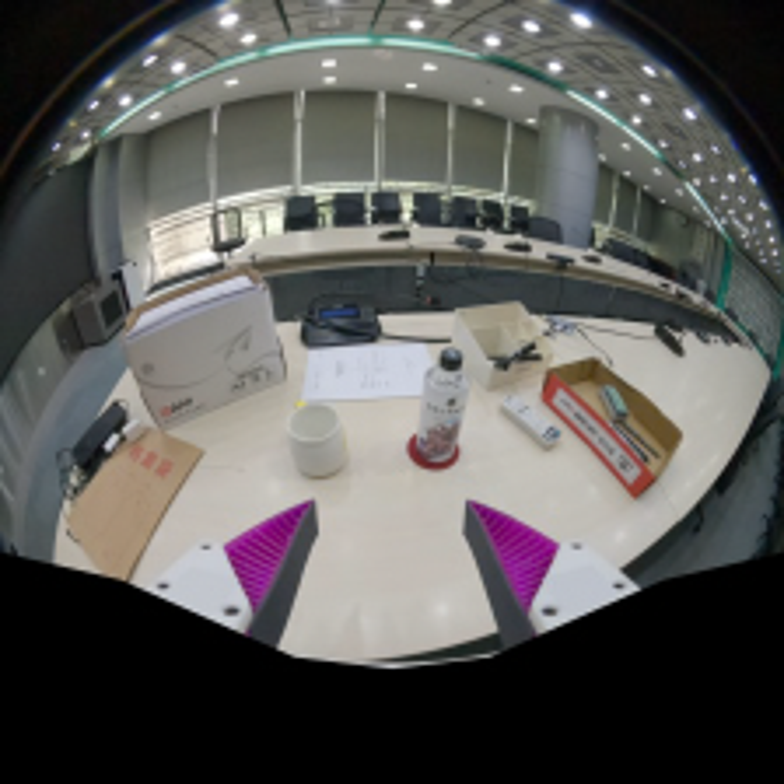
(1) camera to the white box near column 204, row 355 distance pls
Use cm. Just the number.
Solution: 48.9
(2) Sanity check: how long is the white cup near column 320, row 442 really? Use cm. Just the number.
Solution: 11.6
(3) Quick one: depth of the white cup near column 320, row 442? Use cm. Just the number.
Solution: 41.4
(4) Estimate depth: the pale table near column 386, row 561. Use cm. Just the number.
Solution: 35.9
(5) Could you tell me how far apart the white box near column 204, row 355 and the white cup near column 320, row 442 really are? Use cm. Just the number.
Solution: 29.6
